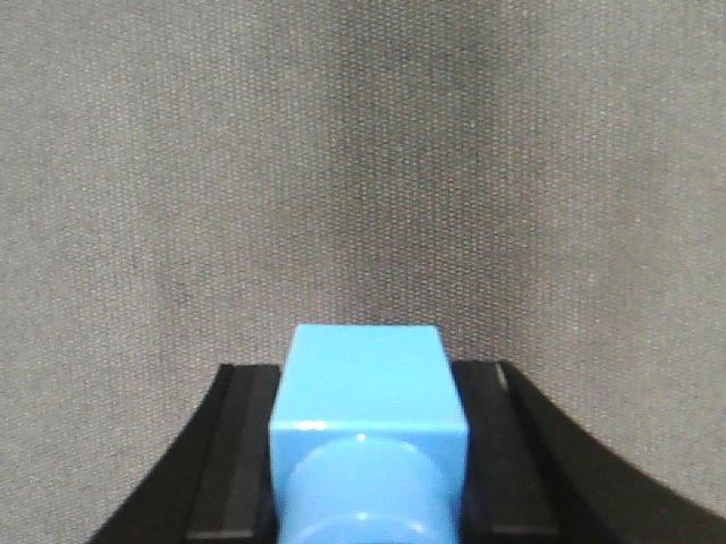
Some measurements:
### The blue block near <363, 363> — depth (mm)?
101 millimetres

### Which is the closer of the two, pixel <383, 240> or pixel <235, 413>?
pixel <235, 413>

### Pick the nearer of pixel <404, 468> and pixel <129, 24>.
pixel <404, 468>

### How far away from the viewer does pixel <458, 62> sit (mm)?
188 millimetres

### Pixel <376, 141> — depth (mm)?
193 millimetres

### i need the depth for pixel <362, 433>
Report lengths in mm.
84 millimetres

